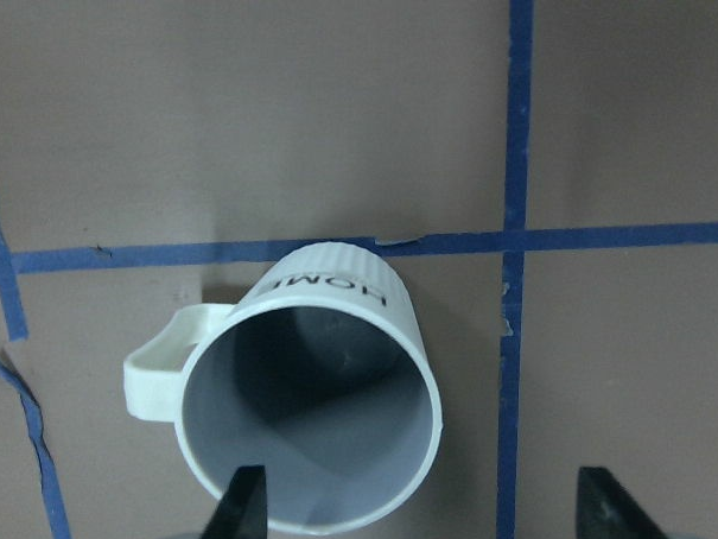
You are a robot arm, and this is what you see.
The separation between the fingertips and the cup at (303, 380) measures 11.7cm.
